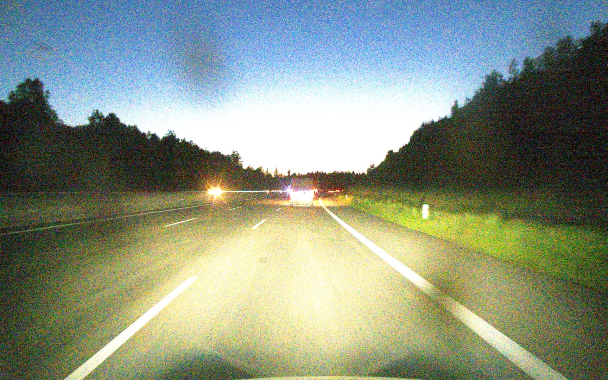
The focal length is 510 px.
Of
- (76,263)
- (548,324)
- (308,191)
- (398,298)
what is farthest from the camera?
(308,191)

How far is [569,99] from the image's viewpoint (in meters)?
32.0

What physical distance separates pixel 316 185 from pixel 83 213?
2171cm

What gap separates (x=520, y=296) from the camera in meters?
7.86

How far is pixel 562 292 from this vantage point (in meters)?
8.62

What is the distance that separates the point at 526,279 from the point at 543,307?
2604mm

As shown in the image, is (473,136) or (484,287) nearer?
(484,287)

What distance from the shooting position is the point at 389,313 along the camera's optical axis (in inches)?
262

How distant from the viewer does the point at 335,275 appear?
958cm

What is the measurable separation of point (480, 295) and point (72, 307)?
5860 millimetres

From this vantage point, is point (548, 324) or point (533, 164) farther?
point (533, 164)

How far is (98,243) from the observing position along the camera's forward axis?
14232 mm

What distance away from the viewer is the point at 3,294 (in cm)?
732

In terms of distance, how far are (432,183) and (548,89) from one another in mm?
11406

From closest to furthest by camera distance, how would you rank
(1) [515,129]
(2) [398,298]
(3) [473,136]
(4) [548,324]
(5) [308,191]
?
(4) [548,324] → (2) [398,298] → (1) [515,129] → (5) [308,191] → (3) [473,136]

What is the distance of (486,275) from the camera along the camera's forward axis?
990 centimetres

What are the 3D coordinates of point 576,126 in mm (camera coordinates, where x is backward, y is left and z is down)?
(-26119, -13661, -2934)

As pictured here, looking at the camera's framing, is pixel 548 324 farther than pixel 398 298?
No

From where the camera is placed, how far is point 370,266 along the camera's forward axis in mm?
10778

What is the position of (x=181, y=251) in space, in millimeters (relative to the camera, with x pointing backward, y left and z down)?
(-12959, 3238, 1551)

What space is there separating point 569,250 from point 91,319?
9.21 metres

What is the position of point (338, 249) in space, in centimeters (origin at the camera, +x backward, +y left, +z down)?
(-1390, -81, 163)

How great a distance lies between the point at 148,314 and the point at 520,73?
2788 inches
